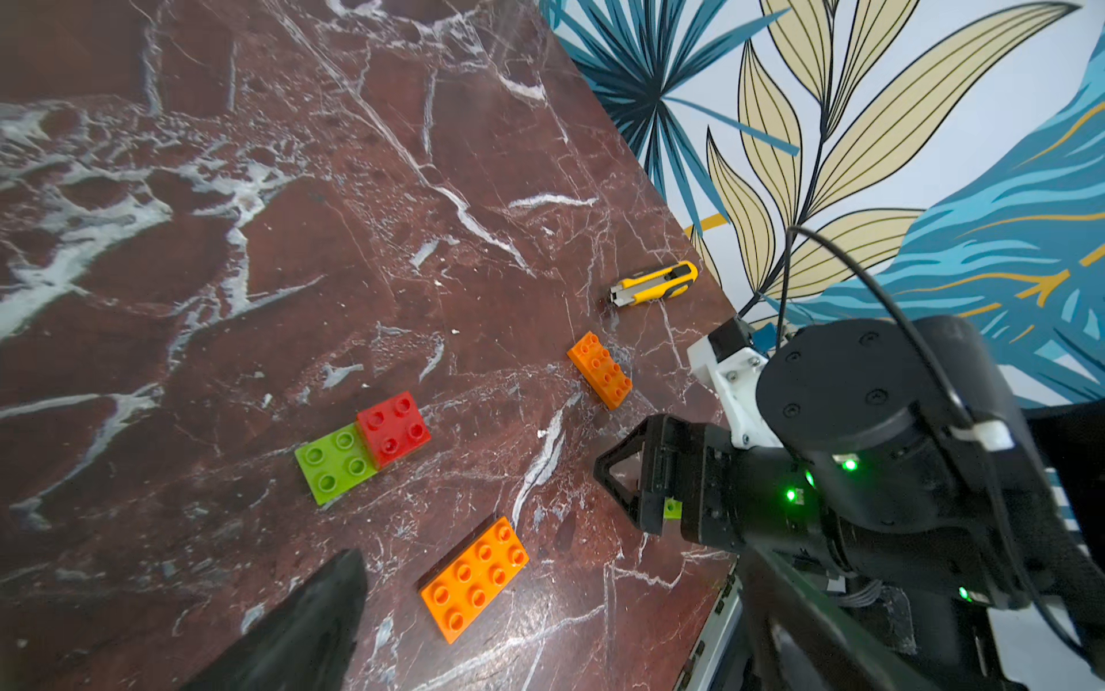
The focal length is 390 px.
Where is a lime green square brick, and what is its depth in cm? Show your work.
Pixel: (335, 462)
Opposite edges: (323, 437), (348, 489)
Apparent size = sqrt((348 - 323)**2 + (489 - 437)**2) = 58 px
Actual size ~ 3.2 cm
Distance from the camera = focal length * actual size / apparent size = 390 * 3.2 / 58 = 21.5 cm
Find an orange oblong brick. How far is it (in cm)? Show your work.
Pixel: (608, 380)
Opposite edges: (578, 341), (623, 399)
Apparent size = sqrt((623 - 578)**2 + (399 - 341)**2) = 73 px
Actual size ~ 6.3 cm
Distance from the camera = focal length * actual size / apparent size = 390 * 6.3 / 73 = 33.7 cm
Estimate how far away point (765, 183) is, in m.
0.50
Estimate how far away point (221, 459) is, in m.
0.20
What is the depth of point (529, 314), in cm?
34.6
